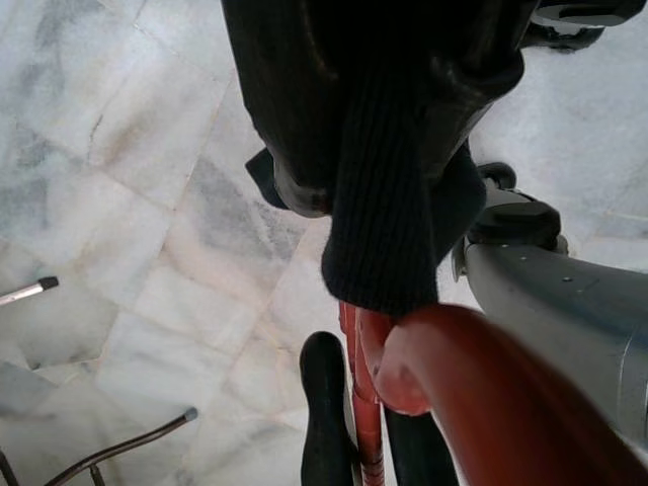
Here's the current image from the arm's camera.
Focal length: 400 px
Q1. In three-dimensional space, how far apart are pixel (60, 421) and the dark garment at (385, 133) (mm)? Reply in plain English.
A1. Taking depth into account, pixel (60, 421) and the dark garment at (385, 133) are 1273 millimeters apart.

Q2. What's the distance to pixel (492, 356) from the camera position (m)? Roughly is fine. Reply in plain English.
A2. Pixel (492, 356) is at a depth of 0.05 meters.

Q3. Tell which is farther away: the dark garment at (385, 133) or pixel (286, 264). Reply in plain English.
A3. As for the dark garment at (385, 133) and pixel (286, 264), the farther away is pixel (286, 264).

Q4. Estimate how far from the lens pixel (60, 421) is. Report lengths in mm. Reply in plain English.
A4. Looking through the camera, pixel (60, 421) is about 1030 millimeters away.

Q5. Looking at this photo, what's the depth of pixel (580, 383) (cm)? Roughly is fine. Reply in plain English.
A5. From the lens, pixel (580, 383) is about 21 centimeters away.

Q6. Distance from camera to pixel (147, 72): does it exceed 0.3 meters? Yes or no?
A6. yes

